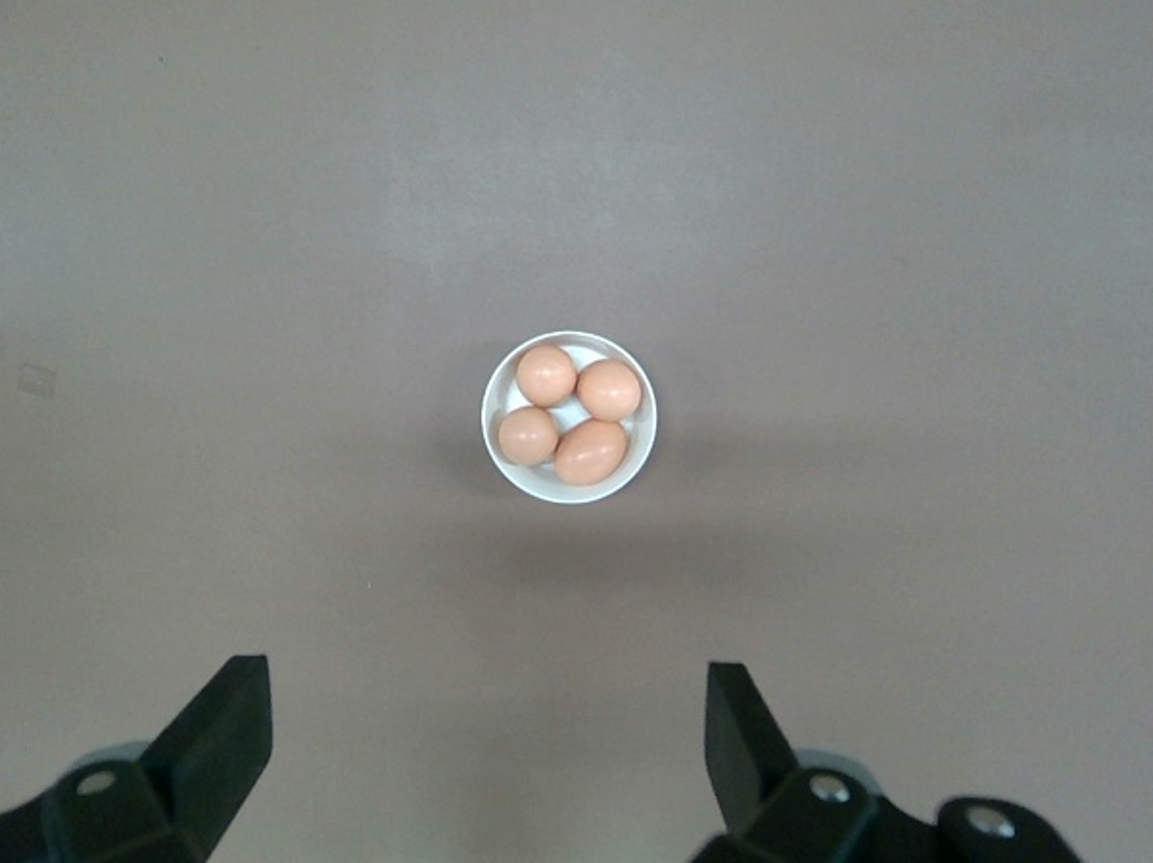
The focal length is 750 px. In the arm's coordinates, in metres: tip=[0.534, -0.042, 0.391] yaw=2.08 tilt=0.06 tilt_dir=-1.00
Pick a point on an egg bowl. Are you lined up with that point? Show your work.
Egg bowl: pixel (584, 346)
Going straight down, the gripper lands at: (555, 431)
Offset right in the picture: about 0.021 m
Offset up in the picture: about 0.057 m
Picture right, in the arm's axes = (cos(yaw), sin(yaw)) = (cos(2.08), sin(2.08)) = (-0.487, 0.873)
Picture up, in the arm's axes = (-sin(yaw), cos(yaw)) = (-0.873, -0.487)
Move = offset right * picture right + offset up * picture up = 0.021 * (-0.487, 0.873) + 0.057 * (-0.873, -0.487) = (-0.060, -0.009) m
Goal = tip + move = (0.534, -0.042) + (-0.060, -0.009) = (0.474, -0.051) m
Length of the move = sqrt((-0.060)^2 + (-0.009)^2) = 0.061 m
Lined up (within 0.02 m)? 0.061 >= 0.02, so no
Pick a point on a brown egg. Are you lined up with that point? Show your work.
Brown egg: pixel (591, 449)
Going straight down, the gripper lands at: (555, 431)
Offset right in the picture: about 0.025 m
Offset up in the picture: about -0.012 m
Picture right, in the arm's axes = (cos(yaw), sin(yaw)) = (cos(2.08), sin(2.08)) = (-0.487, 0.873)
Picture up, in the arm's axes = (-sin(yaw), cos(yaw)) = (-0.873, -0.487)
Move = offset right * picture right + offset up * picture up = 0.025 * (-0.487, 0.873) + (-0.012) * (-0.873, -0.487) = (-0.002, 0.028) m
Goal = tip + move = (0.534, -0.042) + (-0.002, 0.028) = (0.532, -0.014) m
Length of the move = sqrt((-0.002)^2 + 0.028^2) = 0.028 m
Lined up (within 0.02 m)? 0.028 >= 0.02, so no
